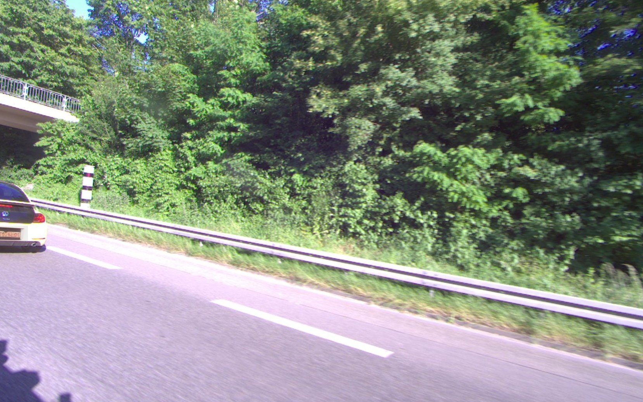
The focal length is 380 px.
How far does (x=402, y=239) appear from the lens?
38.5 ft

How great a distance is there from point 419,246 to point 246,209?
835 centimetres

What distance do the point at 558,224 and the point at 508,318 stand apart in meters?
3.56

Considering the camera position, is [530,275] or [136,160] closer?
[530,275]

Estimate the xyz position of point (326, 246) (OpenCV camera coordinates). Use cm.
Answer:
(16, 136, 1178)

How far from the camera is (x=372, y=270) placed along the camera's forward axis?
8396mm

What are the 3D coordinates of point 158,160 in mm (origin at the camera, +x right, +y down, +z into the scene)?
(-7686, -1793, 18181)

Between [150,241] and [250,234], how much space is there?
10.4ft

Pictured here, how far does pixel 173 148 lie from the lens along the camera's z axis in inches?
737

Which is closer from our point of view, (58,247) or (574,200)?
(58,247)

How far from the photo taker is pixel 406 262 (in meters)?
9.74

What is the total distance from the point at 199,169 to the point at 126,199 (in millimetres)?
3424

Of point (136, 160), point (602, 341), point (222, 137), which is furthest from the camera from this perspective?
point (136, 160)

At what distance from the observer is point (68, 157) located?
69.6 feet

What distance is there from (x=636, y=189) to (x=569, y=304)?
12.4 feet

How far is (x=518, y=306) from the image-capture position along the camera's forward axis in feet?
23.7

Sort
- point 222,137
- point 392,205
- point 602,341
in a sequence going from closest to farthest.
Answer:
1. point 602,341
2. point 392,205
3. point 222,137

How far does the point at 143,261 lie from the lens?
9.34 meters

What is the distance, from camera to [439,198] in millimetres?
11202

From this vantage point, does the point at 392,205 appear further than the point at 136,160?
No

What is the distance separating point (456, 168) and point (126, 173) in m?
16.5

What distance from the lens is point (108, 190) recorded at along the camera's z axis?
66.0 feet

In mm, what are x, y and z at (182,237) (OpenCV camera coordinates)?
(-4331, 1112, 11895)
